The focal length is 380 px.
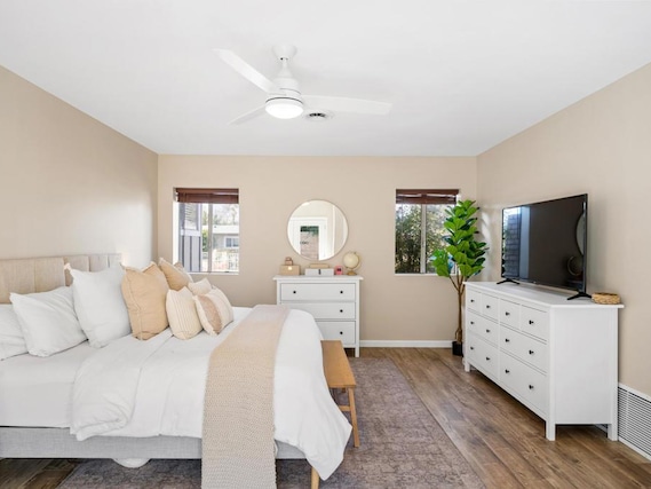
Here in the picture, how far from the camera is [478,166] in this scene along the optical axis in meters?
5.05

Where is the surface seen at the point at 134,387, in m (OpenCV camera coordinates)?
(-1.02, 0.76, 2.01)

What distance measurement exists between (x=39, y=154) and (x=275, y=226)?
8.81 feet

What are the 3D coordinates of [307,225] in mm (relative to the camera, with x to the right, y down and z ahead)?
(-243, -253, 5010)

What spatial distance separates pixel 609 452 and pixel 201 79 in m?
3.70

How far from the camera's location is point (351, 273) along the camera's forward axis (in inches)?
194

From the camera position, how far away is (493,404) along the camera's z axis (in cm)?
331

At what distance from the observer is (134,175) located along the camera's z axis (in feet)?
13.9

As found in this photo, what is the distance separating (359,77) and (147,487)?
9.33 feet

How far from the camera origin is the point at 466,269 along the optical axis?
14.9 ft

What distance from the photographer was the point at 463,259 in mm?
4513

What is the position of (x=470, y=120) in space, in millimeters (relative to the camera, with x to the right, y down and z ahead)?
(1340, -1143, 3614)

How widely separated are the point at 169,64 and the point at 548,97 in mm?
2808

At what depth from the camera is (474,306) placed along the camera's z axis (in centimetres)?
403

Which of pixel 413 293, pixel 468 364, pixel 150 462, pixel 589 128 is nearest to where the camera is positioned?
pixel 150 462

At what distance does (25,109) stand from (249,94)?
158 cm

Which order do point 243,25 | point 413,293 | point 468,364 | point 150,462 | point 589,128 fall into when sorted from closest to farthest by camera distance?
1. point 243,25
2. point 150,462
3. point 589,128
4. point 468,364
5. point 413,293

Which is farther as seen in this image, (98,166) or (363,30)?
(98,166)

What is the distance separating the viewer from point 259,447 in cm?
197

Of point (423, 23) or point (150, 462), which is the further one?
point (150, 462)

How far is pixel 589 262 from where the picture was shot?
3.03 metres

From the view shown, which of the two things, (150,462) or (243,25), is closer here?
(243,25)

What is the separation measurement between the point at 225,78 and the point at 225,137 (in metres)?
1.53
